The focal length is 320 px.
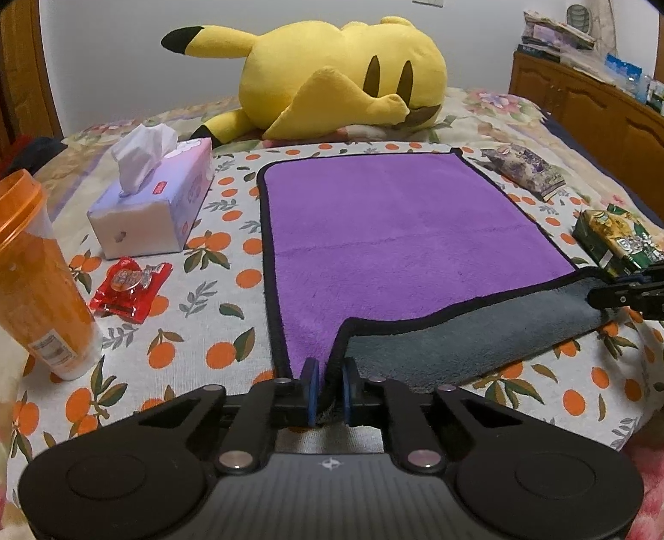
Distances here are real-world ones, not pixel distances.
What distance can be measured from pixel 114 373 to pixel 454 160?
0.473 meters

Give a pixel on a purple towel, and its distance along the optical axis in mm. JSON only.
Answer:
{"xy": [398, 235], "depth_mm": 279}

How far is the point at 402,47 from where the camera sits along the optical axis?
0.453 metres

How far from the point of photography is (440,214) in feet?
1.012

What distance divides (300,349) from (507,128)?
0.790 metres

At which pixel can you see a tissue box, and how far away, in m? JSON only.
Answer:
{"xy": [158, 205], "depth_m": 0.232}

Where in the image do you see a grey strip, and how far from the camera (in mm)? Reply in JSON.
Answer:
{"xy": [466, 342], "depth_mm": 175}

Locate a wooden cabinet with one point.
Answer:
[595, 102]

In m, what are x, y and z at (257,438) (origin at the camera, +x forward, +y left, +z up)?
(0.064, 0.017, -0.038)

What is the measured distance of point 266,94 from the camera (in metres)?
0.453

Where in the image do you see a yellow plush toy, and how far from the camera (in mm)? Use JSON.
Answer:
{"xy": [329, 76], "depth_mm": 386}

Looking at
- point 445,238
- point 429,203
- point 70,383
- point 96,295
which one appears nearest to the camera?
point 70,383

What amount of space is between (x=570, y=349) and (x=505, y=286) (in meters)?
0.077

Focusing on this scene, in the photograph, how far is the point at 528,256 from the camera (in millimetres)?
266

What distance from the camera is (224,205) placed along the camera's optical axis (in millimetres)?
324

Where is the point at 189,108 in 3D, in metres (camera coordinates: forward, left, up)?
(0.721, 0.383, 0.442)

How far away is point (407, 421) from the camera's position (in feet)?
0.238

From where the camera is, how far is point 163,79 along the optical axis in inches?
46.90

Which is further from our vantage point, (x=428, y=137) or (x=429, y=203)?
(x=428, y=137)

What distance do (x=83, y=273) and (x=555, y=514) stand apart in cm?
35.0

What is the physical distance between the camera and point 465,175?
0.383 metres

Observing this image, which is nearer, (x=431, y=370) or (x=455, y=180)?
(x=431, y=370)
